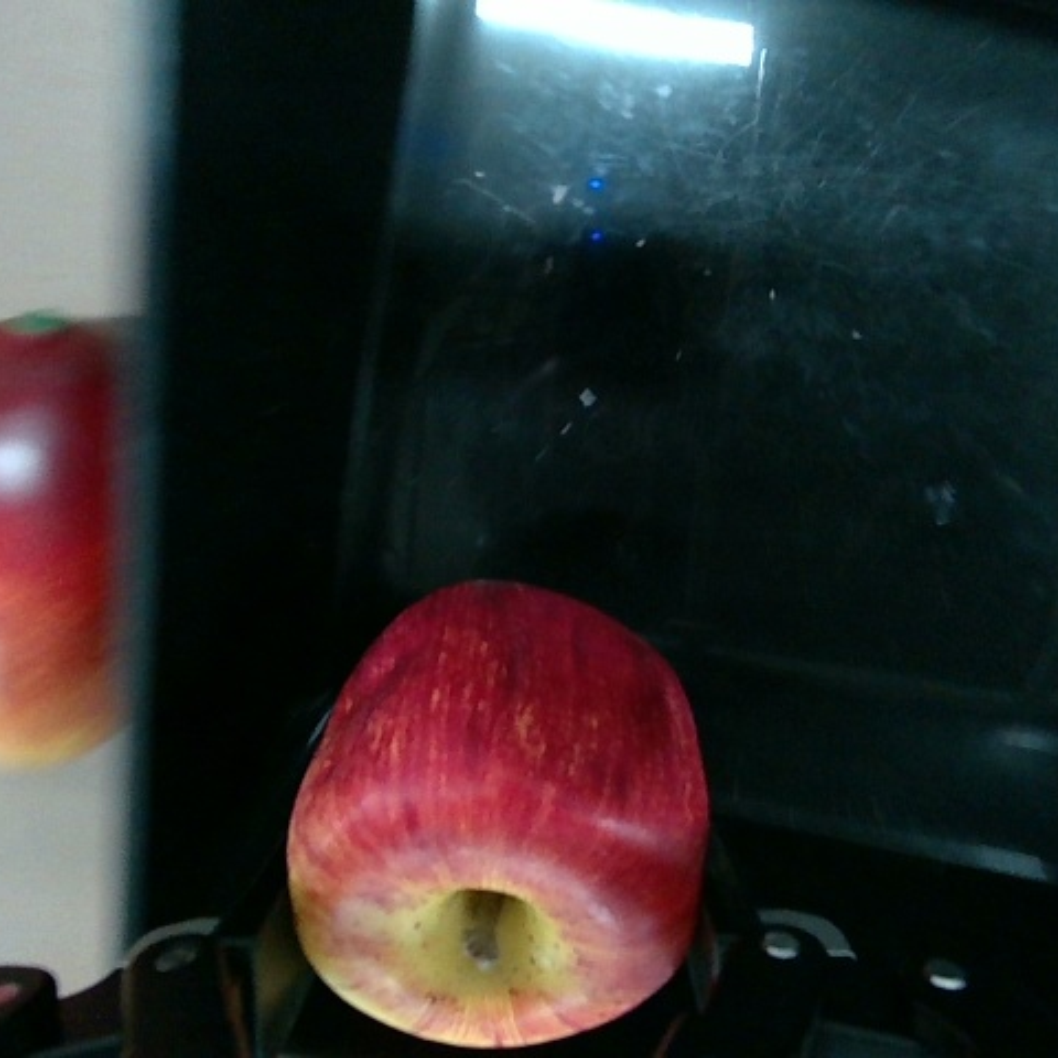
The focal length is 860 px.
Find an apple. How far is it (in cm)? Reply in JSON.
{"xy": [497, 827], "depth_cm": 11.3}
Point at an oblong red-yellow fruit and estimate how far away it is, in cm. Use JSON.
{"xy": [3, 543], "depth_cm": 18.0}
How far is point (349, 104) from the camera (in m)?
0.17
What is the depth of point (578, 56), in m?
0.18
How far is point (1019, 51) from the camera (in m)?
0.18
